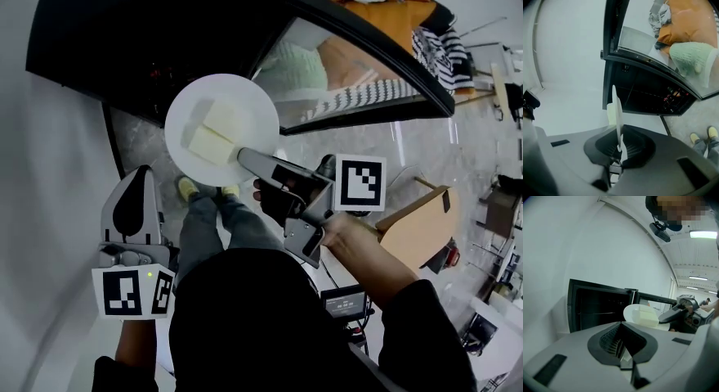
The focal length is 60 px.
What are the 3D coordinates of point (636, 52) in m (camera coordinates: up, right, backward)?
(0.146, 0.049, -0.152)

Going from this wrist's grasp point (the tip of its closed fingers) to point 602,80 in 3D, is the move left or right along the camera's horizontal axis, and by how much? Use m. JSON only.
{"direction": "left", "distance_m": 0.270}

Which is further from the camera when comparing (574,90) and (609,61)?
(574,90)

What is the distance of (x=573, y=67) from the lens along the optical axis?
0.660m

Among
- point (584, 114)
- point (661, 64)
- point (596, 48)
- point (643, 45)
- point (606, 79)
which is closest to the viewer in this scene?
point (643, 45)

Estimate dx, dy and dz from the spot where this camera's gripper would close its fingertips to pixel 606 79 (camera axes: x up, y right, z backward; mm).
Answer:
(135, -63, -143)

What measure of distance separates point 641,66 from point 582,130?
0.815m

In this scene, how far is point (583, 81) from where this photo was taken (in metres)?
0.807

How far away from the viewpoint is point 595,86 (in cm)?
86.4

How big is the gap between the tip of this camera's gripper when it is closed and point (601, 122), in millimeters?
681

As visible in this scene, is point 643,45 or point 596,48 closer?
point 643,45

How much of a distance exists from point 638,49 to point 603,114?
0.790 metres

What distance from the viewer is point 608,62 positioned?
7.98 inches

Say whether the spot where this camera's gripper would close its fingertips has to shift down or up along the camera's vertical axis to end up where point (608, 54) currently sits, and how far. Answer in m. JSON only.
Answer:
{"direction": "up", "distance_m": 0.183}

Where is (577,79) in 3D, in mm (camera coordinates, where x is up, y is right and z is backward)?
(292, -699, -779)

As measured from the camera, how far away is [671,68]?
0.550 feet

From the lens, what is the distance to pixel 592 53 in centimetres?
57.4

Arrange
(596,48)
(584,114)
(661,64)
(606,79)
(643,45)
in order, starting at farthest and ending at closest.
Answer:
(584,114)
(596,48)
(606,79)
(661,64)
(643,45)

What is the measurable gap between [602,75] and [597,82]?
144 mm

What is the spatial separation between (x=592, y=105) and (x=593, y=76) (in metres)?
0.437

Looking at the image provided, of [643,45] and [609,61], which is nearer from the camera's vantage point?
[643,45]

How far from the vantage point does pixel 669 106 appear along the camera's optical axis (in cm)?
57.6

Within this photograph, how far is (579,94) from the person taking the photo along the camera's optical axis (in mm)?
933

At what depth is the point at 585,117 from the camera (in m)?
0.684

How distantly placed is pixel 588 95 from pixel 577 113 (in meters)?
0.378

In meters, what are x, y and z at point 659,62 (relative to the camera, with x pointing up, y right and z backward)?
(0.127, 0.139, -0.164)

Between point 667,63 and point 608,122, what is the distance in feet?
2.571
